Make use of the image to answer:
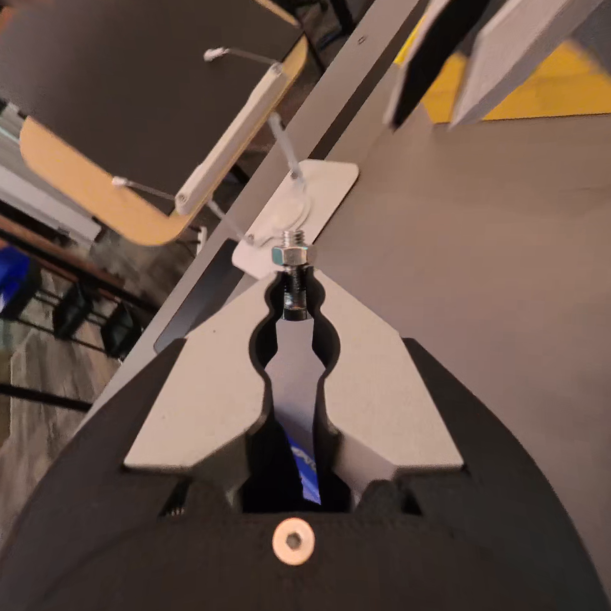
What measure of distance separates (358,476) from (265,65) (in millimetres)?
481

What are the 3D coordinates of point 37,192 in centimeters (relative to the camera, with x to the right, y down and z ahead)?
(-256.3, -107.6, 315.2)

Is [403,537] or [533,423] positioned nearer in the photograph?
[403,537]

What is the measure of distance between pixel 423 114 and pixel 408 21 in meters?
0.28

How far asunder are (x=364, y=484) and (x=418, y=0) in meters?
0.85

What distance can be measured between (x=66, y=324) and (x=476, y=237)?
7.026ft

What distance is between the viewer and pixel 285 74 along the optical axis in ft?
1.34

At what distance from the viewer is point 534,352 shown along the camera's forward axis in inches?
11.06

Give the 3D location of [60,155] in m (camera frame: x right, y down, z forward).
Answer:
(-0.301, -0.184, 0.406)

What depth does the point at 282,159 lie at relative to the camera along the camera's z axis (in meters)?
0.67

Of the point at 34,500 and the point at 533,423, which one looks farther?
the point at 533,423

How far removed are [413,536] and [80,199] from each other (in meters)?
0.49

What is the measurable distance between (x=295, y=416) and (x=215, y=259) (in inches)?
14.75

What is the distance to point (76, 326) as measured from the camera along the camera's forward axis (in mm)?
1834

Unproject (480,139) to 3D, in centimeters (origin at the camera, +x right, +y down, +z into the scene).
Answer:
(20.9, -19.8, 41.0)

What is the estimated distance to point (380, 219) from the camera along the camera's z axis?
44.4 centimetres

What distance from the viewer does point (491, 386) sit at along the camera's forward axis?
287 millimetres

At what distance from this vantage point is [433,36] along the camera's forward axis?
0.450ft

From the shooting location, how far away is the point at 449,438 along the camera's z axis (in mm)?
68

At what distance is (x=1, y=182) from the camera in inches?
116.52
